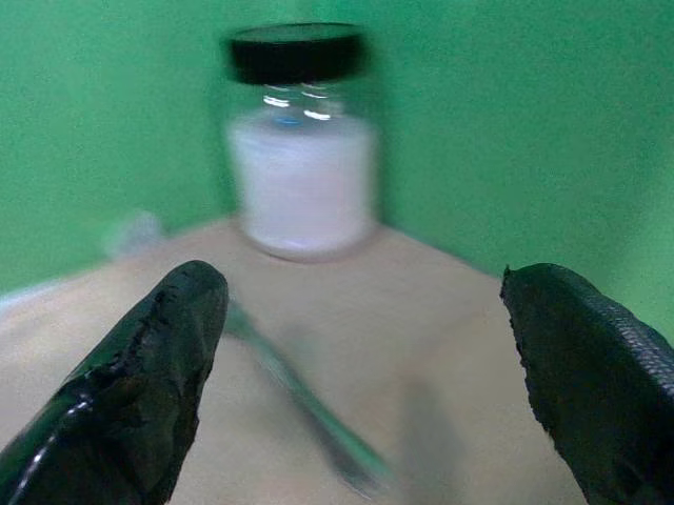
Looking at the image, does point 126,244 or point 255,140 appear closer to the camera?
point 255,140

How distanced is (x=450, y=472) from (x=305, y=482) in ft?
0.210

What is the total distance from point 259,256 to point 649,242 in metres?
0.258

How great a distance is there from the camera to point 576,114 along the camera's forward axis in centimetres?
23.0

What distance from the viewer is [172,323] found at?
0.237 feet

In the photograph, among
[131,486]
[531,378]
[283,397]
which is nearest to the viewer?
[131,486]

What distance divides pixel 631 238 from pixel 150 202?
332 millimetres

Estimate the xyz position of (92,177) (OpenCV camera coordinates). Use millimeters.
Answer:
(-182, -52, 315)

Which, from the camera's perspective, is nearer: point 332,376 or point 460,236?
point 332,376

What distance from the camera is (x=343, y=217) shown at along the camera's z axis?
323 mm

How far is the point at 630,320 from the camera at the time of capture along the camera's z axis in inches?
2.66

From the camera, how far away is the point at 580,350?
0.233ft

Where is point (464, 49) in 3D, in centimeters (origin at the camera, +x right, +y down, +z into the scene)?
(7.9, -12.3, 26.4)

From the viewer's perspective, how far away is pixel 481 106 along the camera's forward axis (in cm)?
26.9

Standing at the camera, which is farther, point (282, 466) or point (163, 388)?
point (282, 466)

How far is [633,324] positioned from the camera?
0.066 metres

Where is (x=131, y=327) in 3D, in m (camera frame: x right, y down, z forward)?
(-0.033, 0.013, 0.068)

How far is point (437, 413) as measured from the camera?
21.4 cm

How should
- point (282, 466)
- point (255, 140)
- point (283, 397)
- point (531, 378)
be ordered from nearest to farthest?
point (531, 378)
point (282, 466)
point (283, 397)
point (255, 140)

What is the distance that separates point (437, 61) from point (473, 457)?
23.6cm

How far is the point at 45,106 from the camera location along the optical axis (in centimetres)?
28.5

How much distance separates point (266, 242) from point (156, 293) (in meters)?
0.260

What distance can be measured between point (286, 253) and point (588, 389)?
0.902 feet
